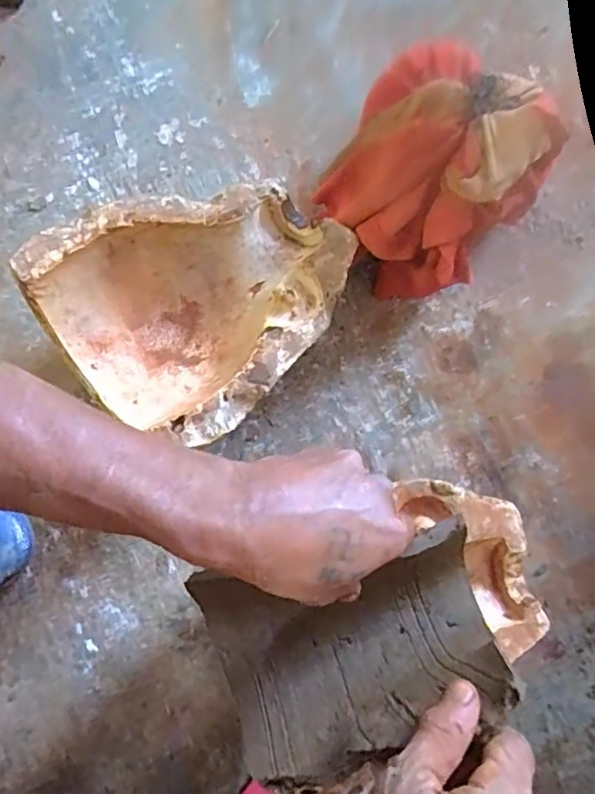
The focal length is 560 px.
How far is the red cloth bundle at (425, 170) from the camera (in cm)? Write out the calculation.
Endpoints: (502, 74), (381, 298)
Real size: about 21.0 cm
Size in the image = sqrt((502 - 381)^2 + (298 - 74)^2) = 255 px
Depth = focal length * real size / size in the image = 560 * 21.0 / 255 = 46.1 cm
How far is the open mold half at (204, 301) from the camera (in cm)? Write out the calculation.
Endpoints: (11, 265), (352, 265)
Real size: about 27.8 cm
Size in the image = 352 - 11 = 341 px
Depth = focal length * real size / size in the image = 560 * 27.8 / 341 = 45.7 cm
